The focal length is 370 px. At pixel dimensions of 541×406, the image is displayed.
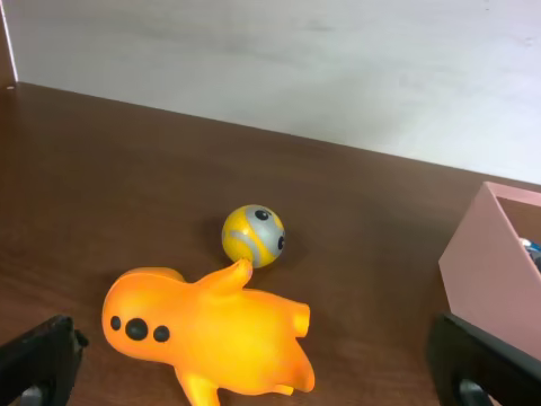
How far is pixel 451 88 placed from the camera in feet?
1.793

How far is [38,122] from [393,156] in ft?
1.828

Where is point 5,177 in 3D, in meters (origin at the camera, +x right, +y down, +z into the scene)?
(-0.304, -0.029, 0.404)

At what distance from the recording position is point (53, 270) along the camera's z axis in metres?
0.306

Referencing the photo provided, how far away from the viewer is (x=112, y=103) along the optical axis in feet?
2.056

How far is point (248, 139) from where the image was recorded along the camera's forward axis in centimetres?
58.6

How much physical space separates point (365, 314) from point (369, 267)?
0.062 m

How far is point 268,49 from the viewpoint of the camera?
1.820 feet

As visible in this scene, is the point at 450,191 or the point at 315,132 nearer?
the point at 450,191

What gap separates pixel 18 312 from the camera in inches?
10.52

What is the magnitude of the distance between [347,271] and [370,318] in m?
0.057

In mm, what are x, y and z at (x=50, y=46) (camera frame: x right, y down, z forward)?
(-377, -267, 606)

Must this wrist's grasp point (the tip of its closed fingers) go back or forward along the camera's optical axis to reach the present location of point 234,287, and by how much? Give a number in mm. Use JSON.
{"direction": "forward", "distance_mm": 134}

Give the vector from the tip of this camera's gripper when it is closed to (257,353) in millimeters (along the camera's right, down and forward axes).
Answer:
(-3, 56, 123)

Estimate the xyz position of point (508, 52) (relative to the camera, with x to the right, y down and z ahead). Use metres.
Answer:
(0.326, -0.206, 0.510)

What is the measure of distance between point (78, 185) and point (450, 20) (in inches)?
20.64

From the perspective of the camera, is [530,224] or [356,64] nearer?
[530,224]

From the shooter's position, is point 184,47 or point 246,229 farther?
point 184,47

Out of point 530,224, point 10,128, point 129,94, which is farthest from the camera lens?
point 129,94

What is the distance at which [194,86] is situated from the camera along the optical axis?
60.3cm

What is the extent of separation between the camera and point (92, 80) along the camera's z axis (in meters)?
0.626

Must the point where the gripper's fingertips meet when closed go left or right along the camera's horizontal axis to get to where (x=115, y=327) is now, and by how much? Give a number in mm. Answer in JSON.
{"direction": "left", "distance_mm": 89}

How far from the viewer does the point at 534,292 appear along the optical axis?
0.236 meters

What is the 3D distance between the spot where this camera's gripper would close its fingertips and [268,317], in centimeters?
14.0

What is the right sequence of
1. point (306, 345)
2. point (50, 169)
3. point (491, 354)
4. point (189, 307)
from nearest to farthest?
point (491, 354) < point (189, 307) < point (306, 345) < point (50, 169)

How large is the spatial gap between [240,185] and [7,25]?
512 mm

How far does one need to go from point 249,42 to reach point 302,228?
31.4 centimetres
